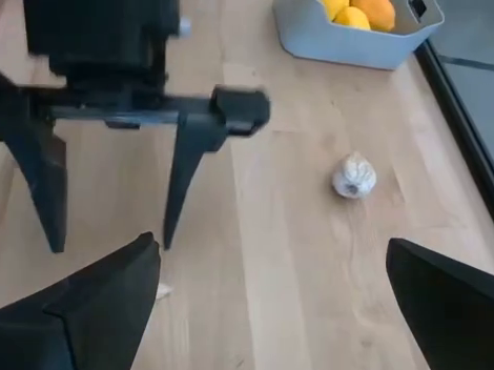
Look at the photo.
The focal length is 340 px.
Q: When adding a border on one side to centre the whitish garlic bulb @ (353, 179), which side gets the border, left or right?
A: Right.
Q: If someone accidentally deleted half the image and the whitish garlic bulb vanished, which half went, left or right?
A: Right.
